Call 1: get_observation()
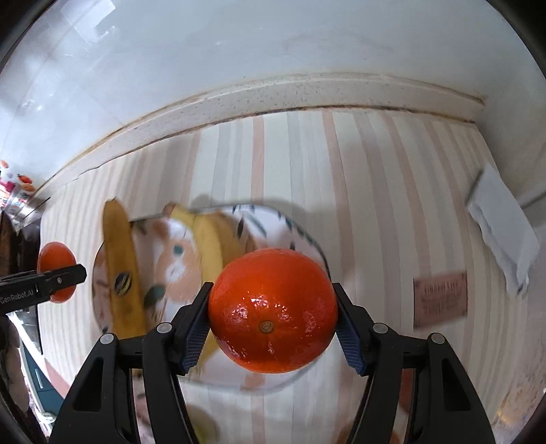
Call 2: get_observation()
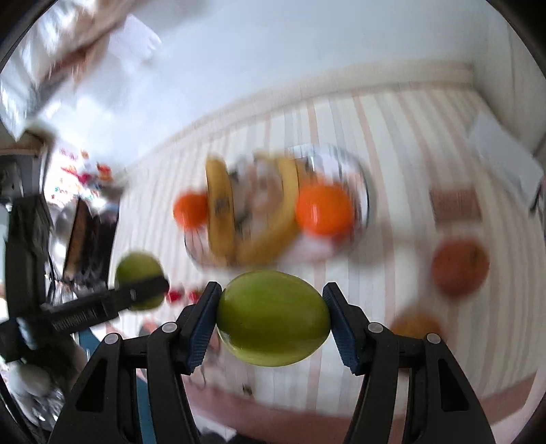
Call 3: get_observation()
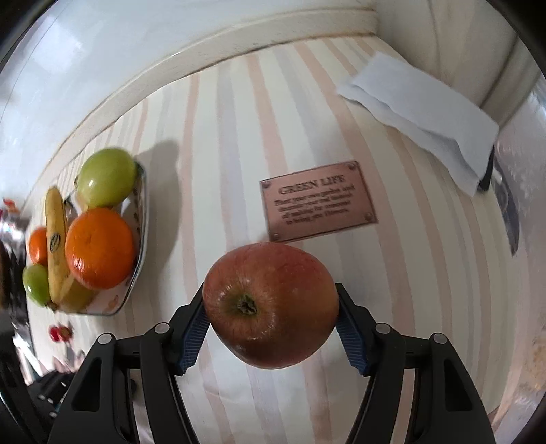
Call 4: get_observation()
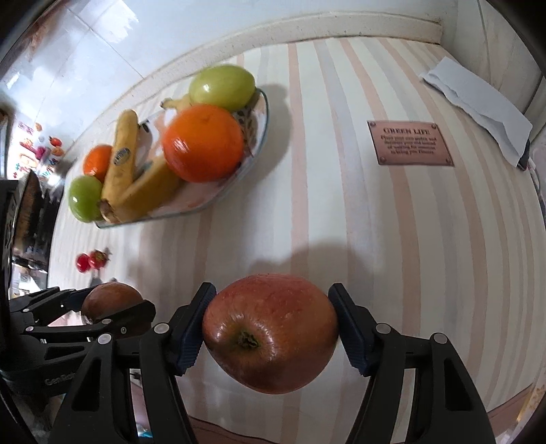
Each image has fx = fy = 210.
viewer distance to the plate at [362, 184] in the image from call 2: 220 mm
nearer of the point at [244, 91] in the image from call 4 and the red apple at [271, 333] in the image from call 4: the red apple at [271, 333] in the image from call 4
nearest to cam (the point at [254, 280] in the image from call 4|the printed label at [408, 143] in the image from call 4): the point at [254, 280] in the image from call 4
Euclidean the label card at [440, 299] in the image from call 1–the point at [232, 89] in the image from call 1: 306 mm
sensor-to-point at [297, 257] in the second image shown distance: 243 mm
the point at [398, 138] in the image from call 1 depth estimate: 191 mm
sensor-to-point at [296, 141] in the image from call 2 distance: 315 mm
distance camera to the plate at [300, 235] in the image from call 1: 159 mm
